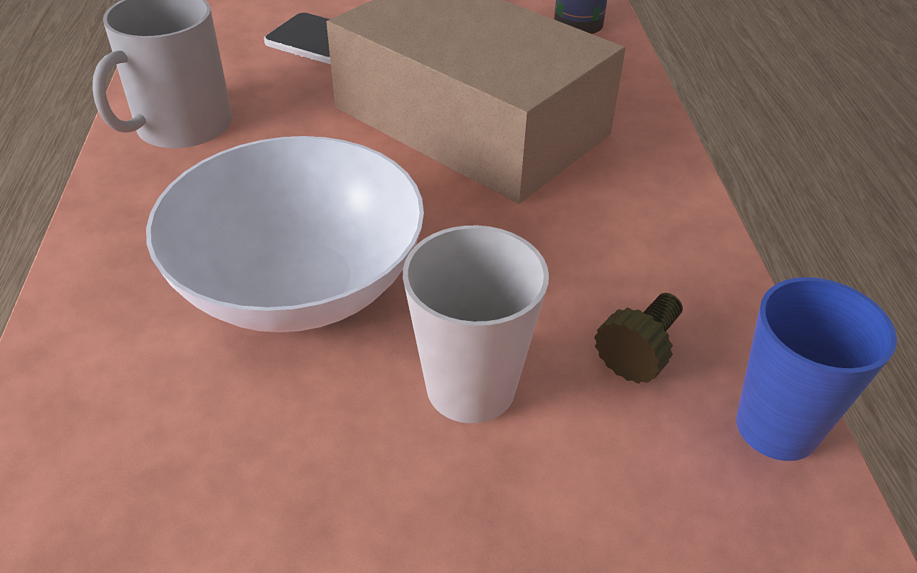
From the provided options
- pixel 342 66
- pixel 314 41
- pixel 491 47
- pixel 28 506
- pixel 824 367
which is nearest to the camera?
pixel 824 367

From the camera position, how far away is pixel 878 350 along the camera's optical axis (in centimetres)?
45.7

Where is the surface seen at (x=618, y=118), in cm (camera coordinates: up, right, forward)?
(15.9, 15.1, 77.6)

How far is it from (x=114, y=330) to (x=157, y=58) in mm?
238

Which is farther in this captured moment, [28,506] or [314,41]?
[314,41]

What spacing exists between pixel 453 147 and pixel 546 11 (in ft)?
1.061

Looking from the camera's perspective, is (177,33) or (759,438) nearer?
(759,438)

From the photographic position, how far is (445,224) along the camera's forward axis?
0.660m

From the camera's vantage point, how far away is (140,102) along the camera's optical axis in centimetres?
70.3

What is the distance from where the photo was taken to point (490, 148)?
2.185 ft

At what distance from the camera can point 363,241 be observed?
2.056 feet

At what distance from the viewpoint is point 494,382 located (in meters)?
0.487

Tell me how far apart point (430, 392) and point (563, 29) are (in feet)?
1.204

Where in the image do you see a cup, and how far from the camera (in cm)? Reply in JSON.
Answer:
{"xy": [801, 387], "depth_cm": 44.7}

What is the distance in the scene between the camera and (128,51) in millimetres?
668

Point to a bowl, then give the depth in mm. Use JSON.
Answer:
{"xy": [286, 231], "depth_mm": 640}

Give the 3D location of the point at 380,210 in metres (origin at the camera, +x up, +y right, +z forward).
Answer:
(0.057, -0.060, 0.624)

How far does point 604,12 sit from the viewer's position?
891 millimetres

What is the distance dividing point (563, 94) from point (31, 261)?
5.202ft
